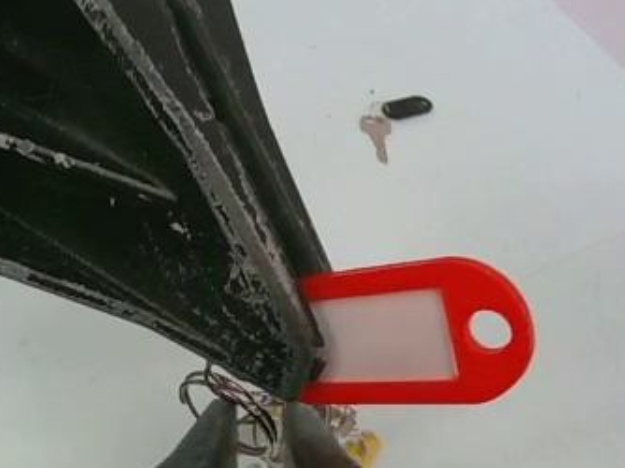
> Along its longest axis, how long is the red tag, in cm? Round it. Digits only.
3
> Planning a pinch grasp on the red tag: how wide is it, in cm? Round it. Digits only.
2
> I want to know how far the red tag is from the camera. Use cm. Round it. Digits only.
11
